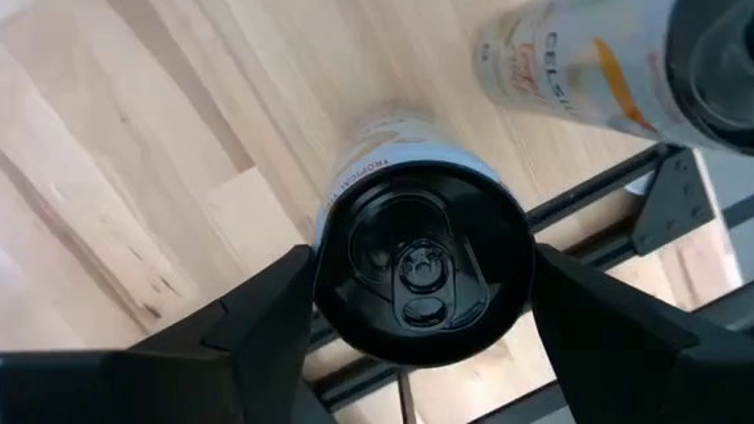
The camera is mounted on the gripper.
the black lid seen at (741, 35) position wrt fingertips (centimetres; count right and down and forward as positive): [6.9, -5.4, 0.6]
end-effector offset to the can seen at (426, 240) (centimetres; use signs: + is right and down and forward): [-0.1, -0.5, 0.0]
